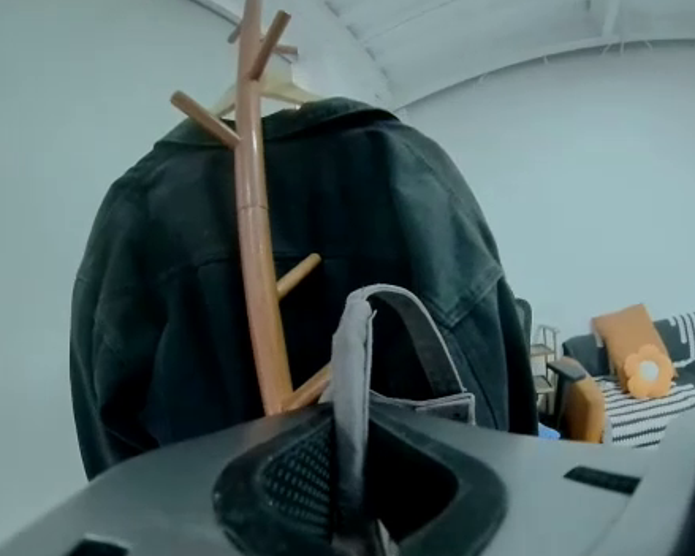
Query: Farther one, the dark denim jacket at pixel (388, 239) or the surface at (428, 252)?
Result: the dark denim jacket at pixel (388, 239)
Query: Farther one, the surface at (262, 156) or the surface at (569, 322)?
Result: the surface at (569, 322)
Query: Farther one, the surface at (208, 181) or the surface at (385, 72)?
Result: the surface at (385, 72)
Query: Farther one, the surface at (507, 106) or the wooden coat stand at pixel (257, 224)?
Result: the surface at (507, 106)
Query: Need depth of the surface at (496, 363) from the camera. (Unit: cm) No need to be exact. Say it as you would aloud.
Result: eighteen centimetres
